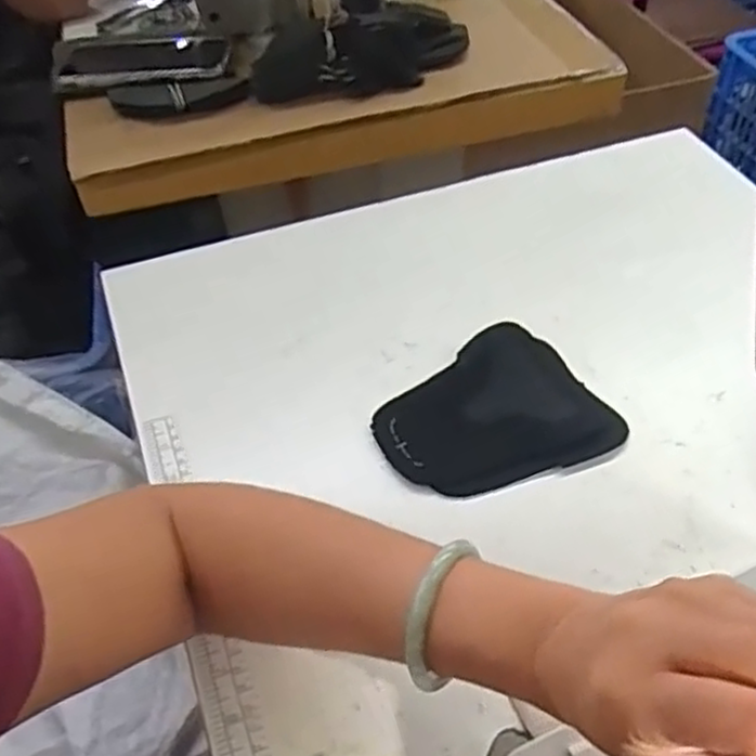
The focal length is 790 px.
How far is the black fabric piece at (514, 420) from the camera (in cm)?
50.7
